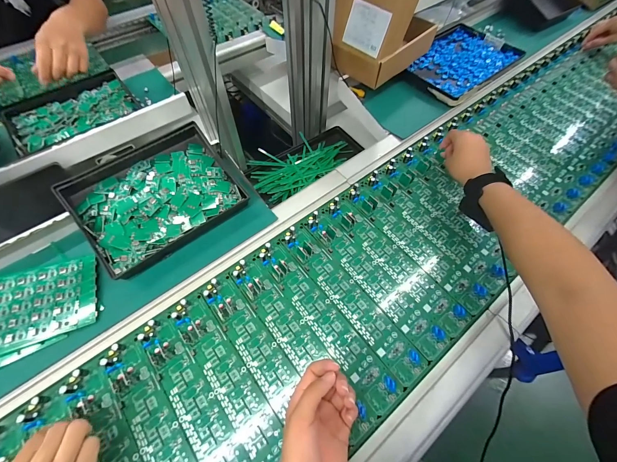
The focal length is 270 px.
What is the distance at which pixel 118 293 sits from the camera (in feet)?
1.307

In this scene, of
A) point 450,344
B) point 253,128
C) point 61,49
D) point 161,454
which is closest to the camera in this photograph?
point 161,454

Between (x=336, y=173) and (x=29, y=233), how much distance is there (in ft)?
1.593

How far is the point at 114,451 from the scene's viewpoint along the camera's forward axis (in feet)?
1.039

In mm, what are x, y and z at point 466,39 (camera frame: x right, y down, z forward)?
(424, -516, 736)

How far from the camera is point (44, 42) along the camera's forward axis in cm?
55.2

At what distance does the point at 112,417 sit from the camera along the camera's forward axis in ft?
1.094

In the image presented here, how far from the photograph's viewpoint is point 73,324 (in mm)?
371

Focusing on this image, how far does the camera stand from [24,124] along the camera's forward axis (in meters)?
0.556

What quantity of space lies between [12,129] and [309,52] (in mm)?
601

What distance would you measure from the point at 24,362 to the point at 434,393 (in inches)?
20.42

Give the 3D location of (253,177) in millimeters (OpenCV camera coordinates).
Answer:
(-128, -124, 636)

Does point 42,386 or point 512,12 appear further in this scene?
point 512,12

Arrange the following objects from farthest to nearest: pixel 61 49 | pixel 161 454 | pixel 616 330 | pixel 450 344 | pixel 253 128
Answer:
pixel 253 128 > pixel 61 49 > pixel 450 344 > pixel 161 454 > pixel 616 330

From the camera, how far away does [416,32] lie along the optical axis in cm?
57.9

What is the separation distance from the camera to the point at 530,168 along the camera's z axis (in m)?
0.533

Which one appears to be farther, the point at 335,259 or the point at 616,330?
the point at 335,259

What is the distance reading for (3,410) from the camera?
334mm

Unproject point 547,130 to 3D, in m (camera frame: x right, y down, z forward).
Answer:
(0.520, -0.221, 0.596)

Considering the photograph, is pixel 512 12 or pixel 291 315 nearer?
pixel 291 315

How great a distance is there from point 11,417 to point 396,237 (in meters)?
0.560

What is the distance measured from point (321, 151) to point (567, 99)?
1.972 feet

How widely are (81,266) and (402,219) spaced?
0.510m
